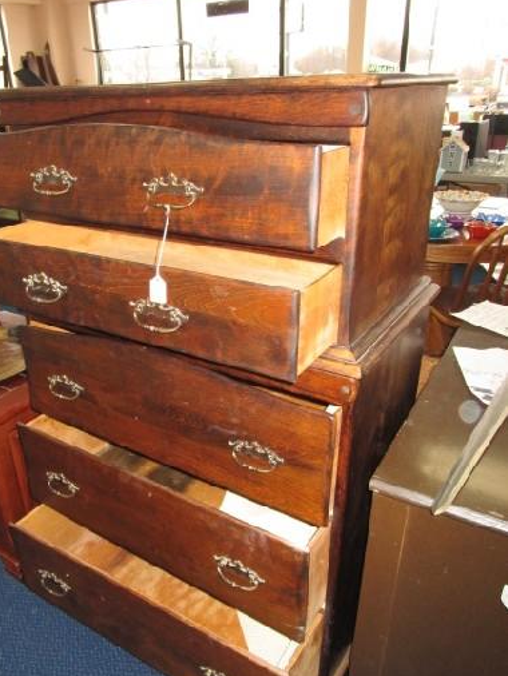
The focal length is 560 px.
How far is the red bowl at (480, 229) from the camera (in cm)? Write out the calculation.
Opposite edges: (464, 228), (495, 230)
True size ≈ 11.8 cm
Size in pixels = √((495 - 464)² + (230 - 228)²) = 31 px
Depth = focal length × true size / size in pixels = 560 × 11.8 / 31 = 213.2 cm
